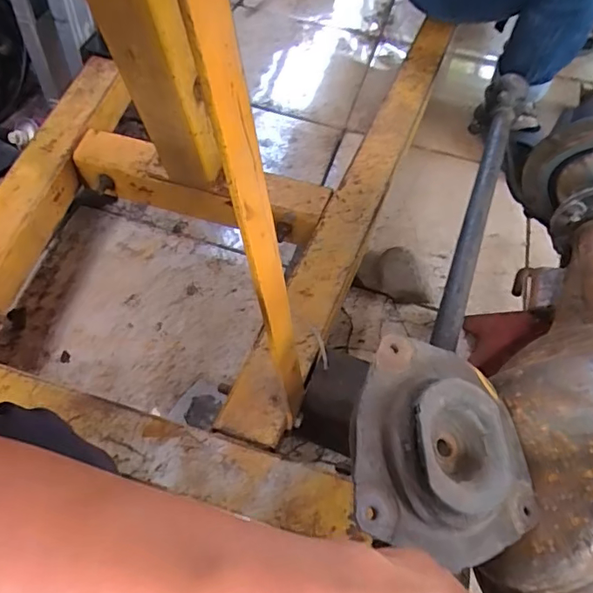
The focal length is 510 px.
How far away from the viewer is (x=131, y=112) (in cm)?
100.5

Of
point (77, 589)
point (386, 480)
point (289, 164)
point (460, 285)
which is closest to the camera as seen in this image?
point (77, 589)

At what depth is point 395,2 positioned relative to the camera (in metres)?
1.333

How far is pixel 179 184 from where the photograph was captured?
736mm

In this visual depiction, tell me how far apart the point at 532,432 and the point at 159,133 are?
52.6cm

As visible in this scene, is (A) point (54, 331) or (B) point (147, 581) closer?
(B) point (147, 581)

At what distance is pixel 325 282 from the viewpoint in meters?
0.672

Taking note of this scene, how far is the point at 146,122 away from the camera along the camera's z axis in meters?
0.620

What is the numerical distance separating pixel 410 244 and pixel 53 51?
72.7 centimetres

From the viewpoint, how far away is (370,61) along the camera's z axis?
1243 millimetres

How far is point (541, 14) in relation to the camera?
765mm

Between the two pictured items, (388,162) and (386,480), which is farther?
(388,162)

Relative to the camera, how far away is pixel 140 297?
2.670 ft

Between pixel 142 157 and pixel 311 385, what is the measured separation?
42.9cm

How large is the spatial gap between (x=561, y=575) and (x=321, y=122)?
0.949 meters

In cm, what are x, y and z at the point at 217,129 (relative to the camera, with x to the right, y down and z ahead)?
(-4.1, -8.6, 26.0)

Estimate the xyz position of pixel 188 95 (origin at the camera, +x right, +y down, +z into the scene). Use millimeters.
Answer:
(-118, -219, 546)

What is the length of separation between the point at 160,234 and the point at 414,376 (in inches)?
25.66

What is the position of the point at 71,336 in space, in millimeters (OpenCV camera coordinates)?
(-338, 59, 766)

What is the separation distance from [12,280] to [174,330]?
23.8 cm

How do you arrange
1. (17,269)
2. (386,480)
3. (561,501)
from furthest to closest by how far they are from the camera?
1. (17,269)
2. (561,501)
3. (386,480)

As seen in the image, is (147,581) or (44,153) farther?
(44,153)

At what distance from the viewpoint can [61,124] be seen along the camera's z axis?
77.4 centimetres
